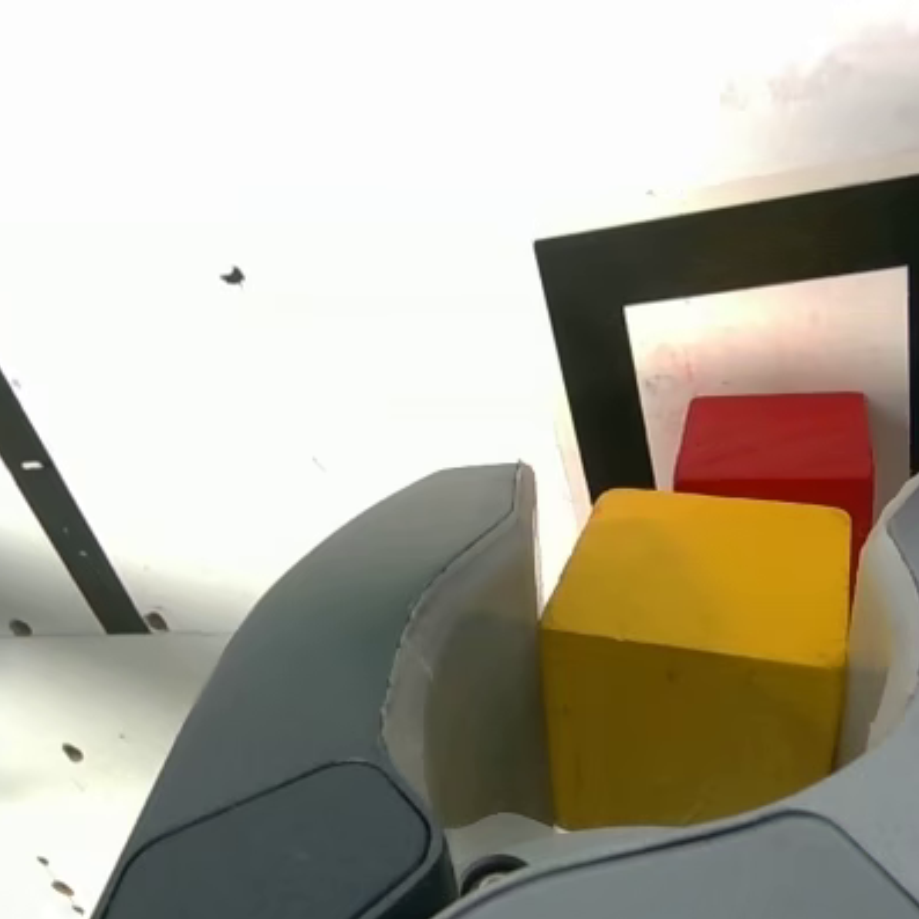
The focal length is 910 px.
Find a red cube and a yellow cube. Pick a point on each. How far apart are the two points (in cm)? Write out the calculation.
Red cube: pixel (774, 445), depth: about 19.1 cm
Yellow cube: pixel (702, 739), depth: about 11.7 cm
Difference across the image: about 5.6 cm
Depth difference = 19.1 - 11.7 = 7.4 cm
Straight-line distance = sqrt(difference across the image^2 + depth difference^2) = sqrt(5.6^2 + 7.4^2) = 9.3 cm
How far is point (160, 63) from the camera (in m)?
0.205
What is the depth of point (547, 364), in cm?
22.2
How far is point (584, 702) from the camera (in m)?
0.120
